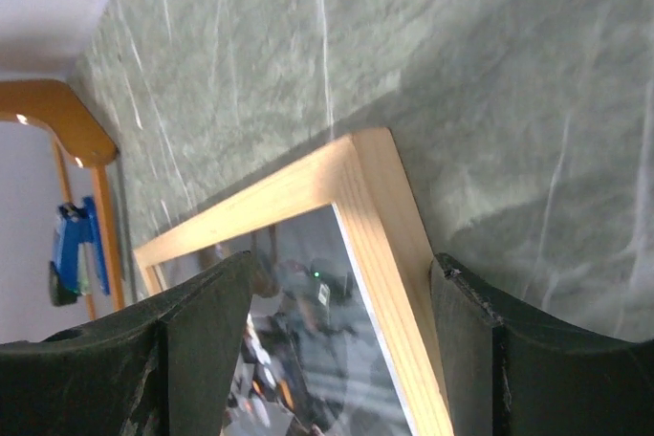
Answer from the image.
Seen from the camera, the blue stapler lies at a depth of 17.6 in.
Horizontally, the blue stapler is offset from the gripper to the left.
